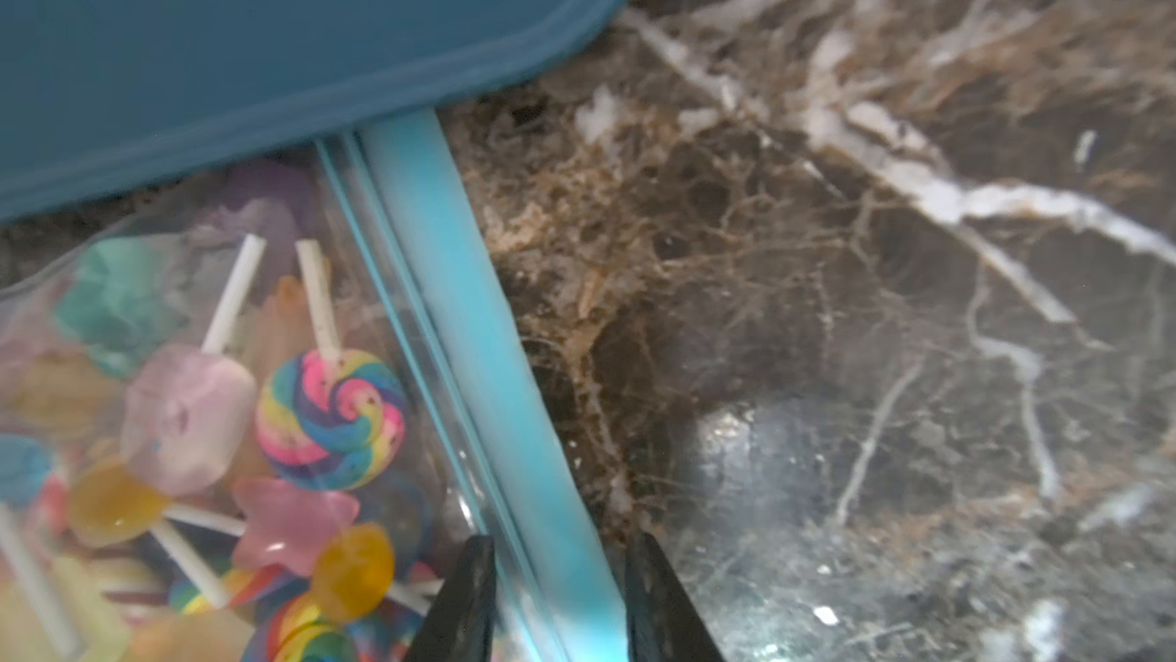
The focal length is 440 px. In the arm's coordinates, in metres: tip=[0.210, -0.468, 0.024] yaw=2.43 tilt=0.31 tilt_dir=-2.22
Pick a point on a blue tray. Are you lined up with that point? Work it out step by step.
Blue tray: at (147, 47)
Spot straight below the gripper: (557, 549)
Gap right in the image ~ -0.074 m
Gap up in the image ~ 0.096 m
Image right, in the arm's axes = (cos(yaw), sin(yaw)) = (cos(2.43), sin(2.43)) = (-0.757, 0.653)
Image up, in the arm's axes = (-sin(yaw), cos(yaw)) = (-0.653, -0.757)
Move = gap right * image right + gap up * image up = -0.074 * (-0.757, 0.653) + 0.096 * (-0.653, -0.757) = (-0.007, -0.121) m
Goal = tip + move = (0.210, -0.468) + (-0.007, -0.121) = (0.203, -0.589) m
Distance to move = sqrt((-0.007)**2 + (-0.121)**2) = 0.121 m
Lined up (within 0.02 m)? 0.121 >= 0.02, so no
